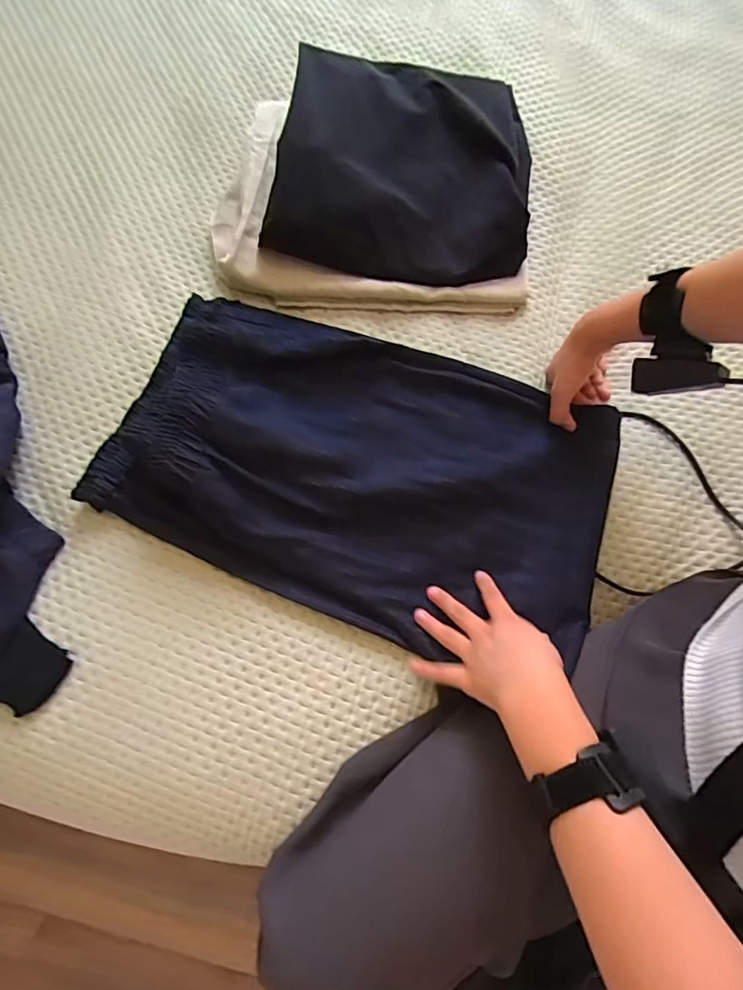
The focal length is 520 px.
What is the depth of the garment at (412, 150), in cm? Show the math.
Edges: (277, 150), (528, 198)
Physical size ~ 29.0 cm
Size in pixels = sqrt((528 - 277)**2 + (198 - 150)**2) = 256 px
Depth = focal length * physical size / size in pixels = 520 * 29.0 / 256 = 58.9 cm
